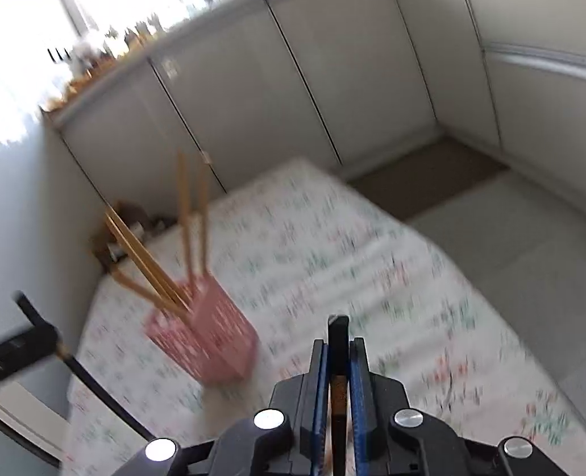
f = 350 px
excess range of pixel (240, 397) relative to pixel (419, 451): 10.2 inches
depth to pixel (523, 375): 7.9 inches
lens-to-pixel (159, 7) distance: 50.2 inches
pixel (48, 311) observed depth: 24.9 inches
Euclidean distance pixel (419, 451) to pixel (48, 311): 32.4 inches
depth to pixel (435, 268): 13.0 inches
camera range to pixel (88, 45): 47.4 inches
